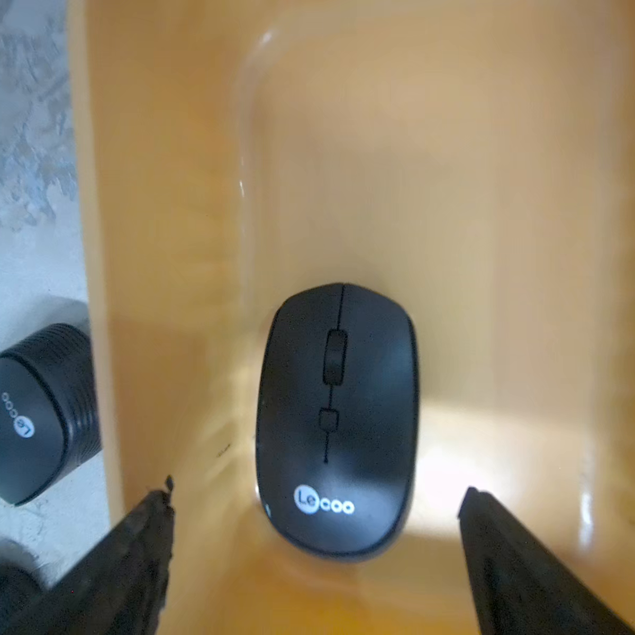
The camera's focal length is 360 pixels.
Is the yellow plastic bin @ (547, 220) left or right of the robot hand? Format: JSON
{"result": "right"}
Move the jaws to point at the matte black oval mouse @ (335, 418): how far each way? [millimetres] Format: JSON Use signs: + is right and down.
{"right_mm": 3, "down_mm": -4}
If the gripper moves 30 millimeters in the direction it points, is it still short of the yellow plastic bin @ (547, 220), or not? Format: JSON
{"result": true}
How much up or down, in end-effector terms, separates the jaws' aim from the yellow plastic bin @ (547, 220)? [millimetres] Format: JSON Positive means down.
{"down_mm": -59}
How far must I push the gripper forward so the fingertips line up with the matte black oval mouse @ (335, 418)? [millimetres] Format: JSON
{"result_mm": 28}
